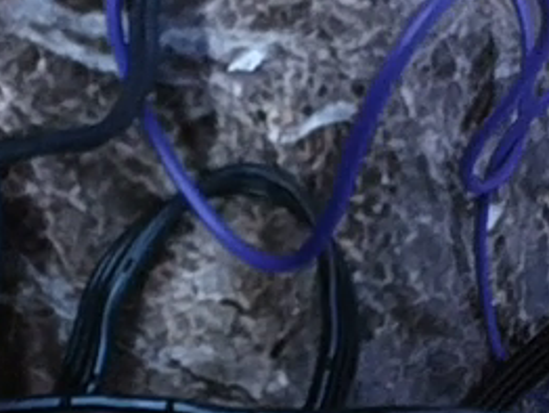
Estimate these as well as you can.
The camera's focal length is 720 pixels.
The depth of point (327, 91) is 9.7 cm.
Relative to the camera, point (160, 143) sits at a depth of 8.9 cm.
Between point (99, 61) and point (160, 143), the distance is 1.3 cm.
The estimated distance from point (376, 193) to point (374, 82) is 1.6 cm.
